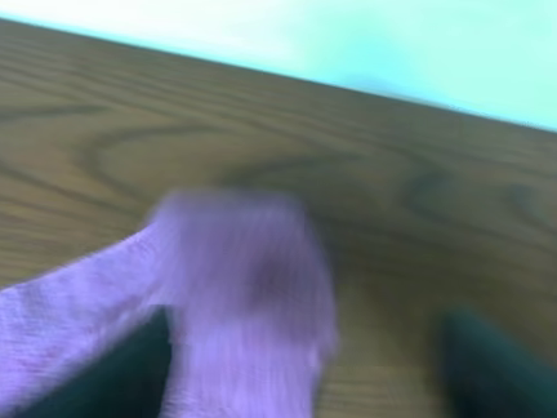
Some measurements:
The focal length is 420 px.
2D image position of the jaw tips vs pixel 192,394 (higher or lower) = higher
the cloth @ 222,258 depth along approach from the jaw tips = 15.7 centimeters
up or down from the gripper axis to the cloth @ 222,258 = down
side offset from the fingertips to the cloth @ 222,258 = 5.2 centimeters left
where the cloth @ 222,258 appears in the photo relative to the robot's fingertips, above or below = above
